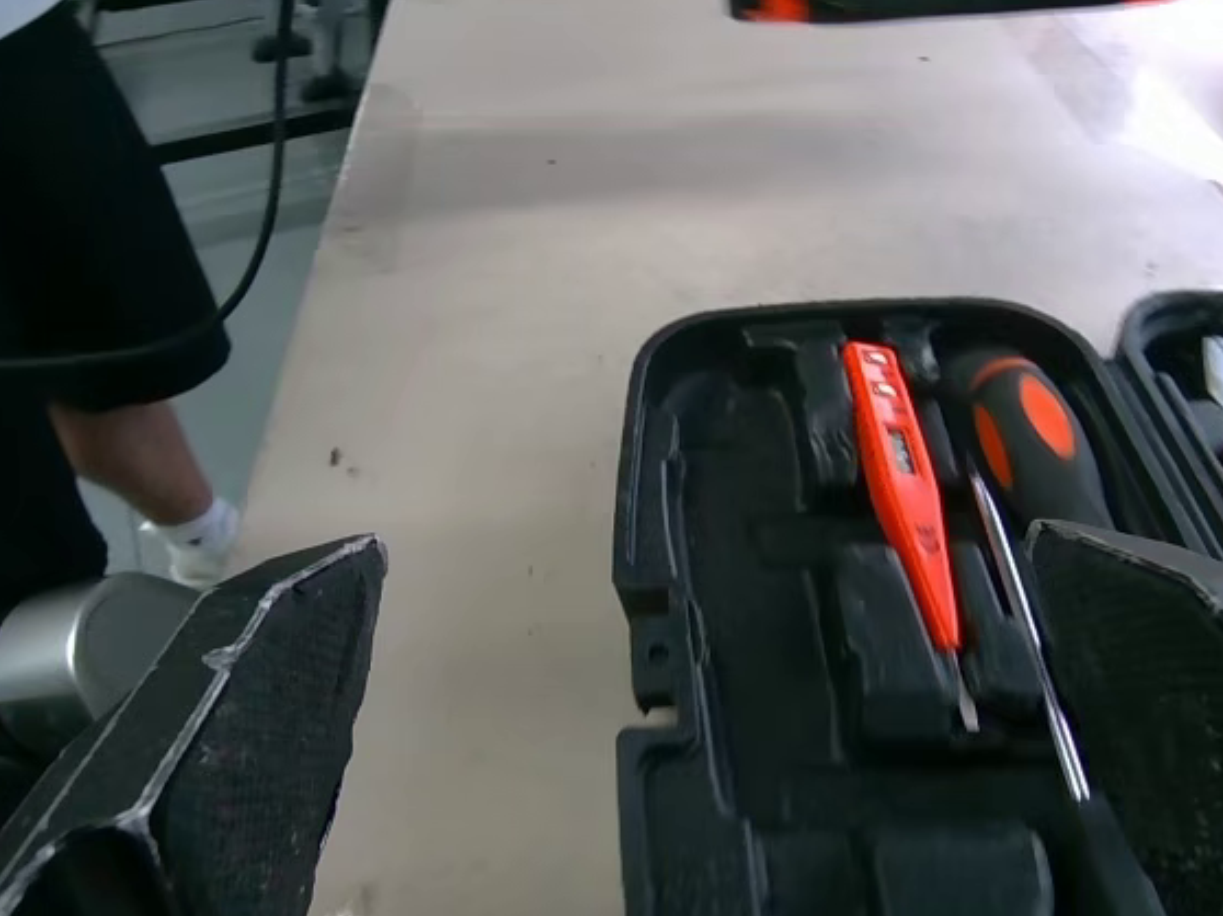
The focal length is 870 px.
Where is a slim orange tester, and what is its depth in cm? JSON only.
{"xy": [908, 518], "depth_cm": 21.7}
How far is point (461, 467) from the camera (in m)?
0.27
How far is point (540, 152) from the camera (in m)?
0.38
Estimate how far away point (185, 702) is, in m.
0.06
